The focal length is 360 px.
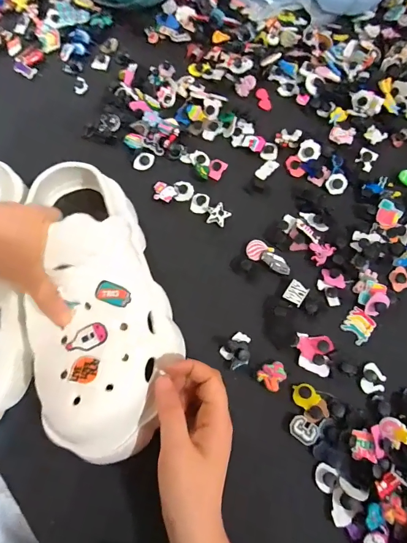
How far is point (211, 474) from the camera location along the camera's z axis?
267 millimetres

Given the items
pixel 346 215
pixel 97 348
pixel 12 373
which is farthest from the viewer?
pixel 346 215

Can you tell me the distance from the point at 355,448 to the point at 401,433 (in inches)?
1.64

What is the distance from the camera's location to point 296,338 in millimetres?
364

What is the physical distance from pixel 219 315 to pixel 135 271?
0.349ft

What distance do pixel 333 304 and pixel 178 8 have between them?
48.1 centimetres

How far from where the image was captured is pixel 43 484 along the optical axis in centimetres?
32.8

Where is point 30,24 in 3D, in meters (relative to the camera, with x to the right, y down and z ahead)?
(-0.254, -0.364, 0.535)

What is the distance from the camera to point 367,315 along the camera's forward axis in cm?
37.3

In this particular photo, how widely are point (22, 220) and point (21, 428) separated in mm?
201

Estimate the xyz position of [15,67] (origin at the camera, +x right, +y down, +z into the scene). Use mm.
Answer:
(-259, -281, 503)

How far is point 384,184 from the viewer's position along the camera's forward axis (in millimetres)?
426

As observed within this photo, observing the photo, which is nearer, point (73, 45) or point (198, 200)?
point (198, 200)

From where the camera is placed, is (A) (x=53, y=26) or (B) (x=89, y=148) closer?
(B) (x=89, y=148)

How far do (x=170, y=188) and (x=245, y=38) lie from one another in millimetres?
258

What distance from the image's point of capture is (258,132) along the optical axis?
46.1 centimetres

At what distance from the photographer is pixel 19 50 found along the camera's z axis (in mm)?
515

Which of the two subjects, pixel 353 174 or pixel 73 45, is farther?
pixel 73 45

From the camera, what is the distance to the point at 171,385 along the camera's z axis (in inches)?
11.40

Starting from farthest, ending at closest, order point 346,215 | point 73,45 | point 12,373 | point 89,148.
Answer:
1. point 73,45
2. point 89,148
3. point 346,215
4. point 12,373

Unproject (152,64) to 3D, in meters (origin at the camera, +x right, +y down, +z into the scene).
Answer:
(-0.071, -0.287, 0.504)

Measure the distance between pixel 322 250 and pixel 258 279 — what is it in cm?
7.7

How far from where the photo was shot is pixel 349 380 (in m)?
0.353
